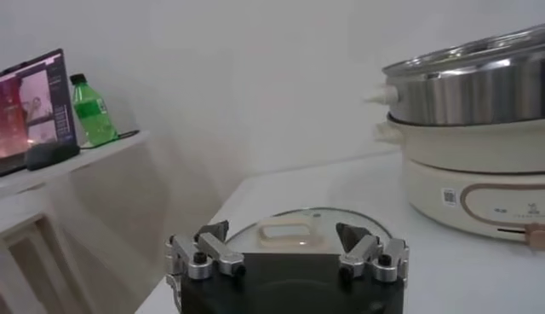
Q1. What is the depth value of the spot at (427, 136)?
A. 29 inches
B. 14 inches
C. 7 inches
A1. B

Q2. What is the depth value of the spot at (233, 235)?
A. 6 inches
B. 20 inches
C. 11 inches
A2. B

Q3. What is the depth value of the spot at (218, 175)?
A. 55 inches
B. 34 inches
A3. B

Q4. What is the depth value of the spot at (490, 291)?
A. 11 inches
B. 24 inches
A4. A

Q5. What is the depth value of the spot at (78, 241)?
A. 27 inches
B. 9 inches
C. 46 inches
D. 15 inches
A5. C

